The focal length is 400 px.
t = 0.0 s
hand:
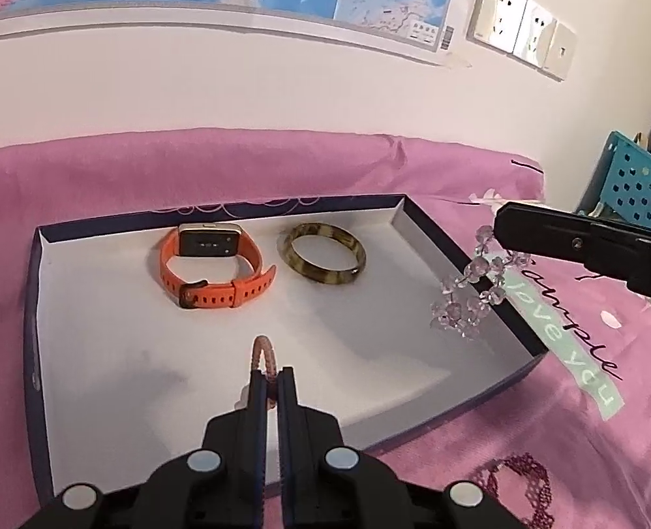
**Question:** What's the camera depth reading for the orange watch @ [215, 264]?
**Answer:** Close to 26.3 centimetres.

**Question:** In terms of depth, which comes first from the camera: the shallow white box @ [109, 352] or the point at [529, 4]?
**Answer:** The shallow white box @ [109, 352], by the look of it.

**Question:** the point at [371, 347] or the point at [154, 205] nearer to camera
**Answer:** The point at [371, 347], by the look of it.

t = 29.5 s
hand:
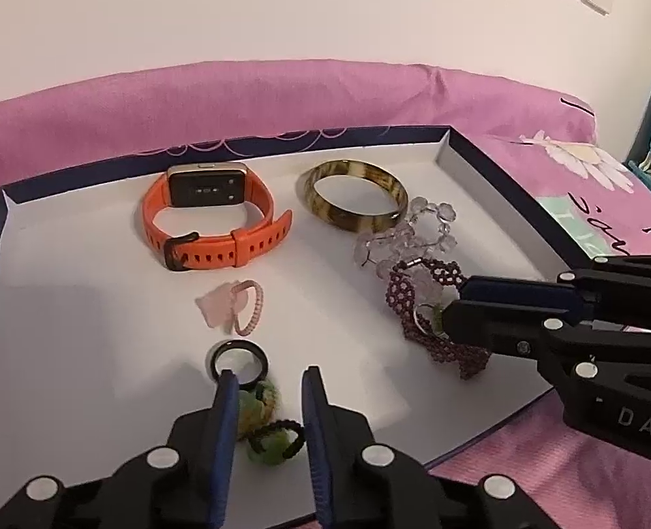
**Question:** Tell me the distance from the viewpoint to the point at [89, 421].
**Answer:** 11.9 centimetres, roughly.

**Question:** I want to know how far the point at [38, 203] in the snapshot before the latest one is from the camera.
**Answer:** Estimated at 26.4 centimetres.

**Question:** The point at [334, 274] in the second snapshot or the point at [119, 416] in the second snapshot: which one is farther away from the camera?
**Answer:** The more distant is the point at [334, 274] in the second snapshot.

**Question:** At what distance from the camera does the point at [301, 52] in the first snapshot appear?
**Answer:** Approximately 32.9 centimetres.

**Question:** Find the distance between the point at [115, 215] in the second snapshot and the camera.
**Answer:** The point at [115, 215] in the second snapshot sits about 19.4 centimetres away.

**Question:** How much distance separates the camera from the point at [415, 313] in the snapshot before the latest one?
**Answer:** Somewhere near 28.2 centimetres.

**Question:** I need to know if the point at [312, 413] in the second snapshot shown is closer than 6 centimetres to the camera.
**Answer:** no

